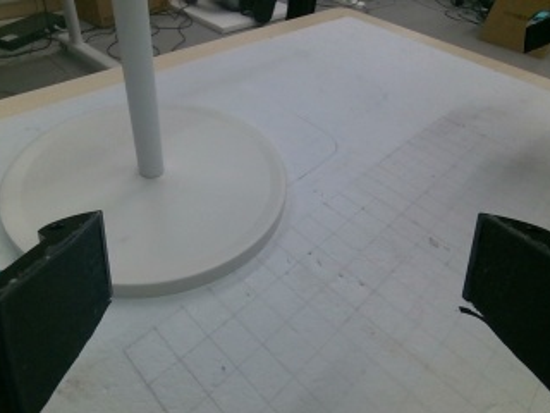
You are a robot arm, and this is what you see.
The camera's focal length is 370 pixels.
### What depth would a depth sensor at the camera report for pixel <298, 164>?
around 32.9 centimetres

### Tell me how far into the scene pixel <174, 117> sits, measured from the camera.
around 33.7 centimetres

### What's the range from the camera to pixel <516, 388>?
around 21.2 centimetres

